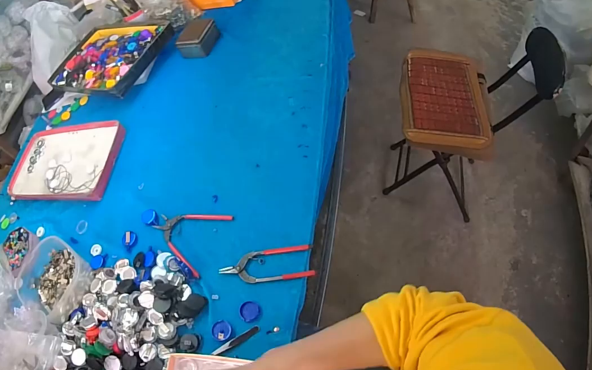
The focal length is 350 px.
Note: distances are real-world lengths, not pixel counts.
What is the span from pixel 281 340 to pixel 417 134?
577mm

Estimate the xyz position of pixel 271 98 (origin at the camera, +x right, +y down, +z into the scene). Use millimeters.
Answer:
(-46, -179, 705)

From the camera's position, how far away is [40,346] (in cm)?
38.9

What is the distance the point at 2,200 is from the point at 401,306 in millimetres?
968

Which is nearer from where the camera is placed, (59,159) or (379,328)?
(379,328)

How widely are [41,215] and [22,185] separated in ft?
0.42

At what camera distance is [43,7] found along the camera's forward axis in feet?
3.96

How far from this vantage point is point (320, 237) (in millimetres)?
1077

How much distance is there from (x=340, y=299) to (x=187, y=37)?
886 millimetres

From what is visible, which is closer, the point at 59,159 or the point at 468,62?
the point at 59,159

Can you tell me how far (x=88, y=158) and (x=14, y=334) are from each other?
1.476 feet

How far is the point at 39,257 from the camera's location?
0.56 metres

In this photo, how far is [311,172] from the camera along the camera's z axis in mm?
612

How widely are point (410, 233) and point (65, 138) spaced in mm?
1081

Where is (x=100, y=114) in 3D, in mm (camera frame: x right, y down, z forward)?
(-485, -193, 767)

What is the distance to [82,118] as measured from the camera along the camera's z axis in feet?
2.55

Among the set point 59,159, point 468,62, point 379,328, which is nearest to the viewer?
point 379,328

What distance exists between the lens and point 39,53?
127.6 cm

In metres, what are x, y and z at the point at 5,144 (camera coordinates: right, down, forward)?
(-1.468, -0.258, 1.311)

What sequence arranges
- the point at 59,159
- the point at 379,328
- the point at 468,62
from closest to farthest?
the point at 379,328 → the point at 59,159 → the point at 468,62

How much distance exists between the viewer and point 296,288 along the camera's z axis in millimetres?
520

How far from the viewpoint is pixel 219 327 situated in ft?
1.61
